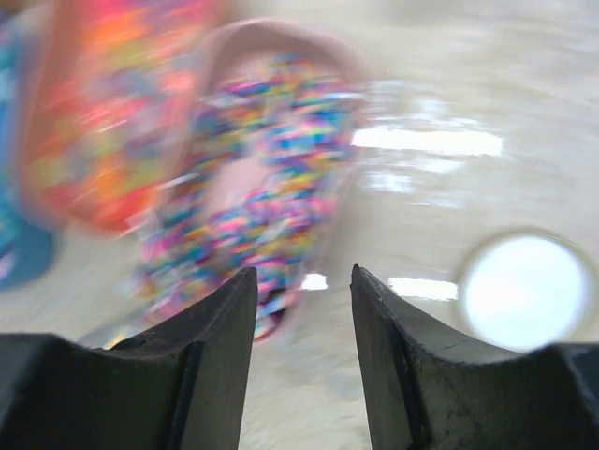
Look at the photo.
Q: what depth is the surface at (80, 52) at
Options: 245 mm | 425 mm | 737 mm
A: 245 mm
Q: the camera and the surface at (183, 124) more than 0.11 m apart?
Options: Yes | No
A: Yes
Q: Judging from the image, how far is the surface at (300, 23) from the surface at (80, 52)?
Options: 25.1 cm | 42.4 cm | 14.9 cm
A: 14.9 cm
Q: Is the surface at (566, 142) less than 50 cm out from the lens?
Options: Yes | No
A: Yes
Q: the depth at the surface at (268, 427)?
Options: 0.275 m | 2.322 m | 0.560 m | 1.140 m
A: 0.275 m
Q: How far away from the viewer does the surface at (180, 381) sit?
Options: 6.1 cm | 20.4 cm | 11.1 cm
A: 6.1 cm
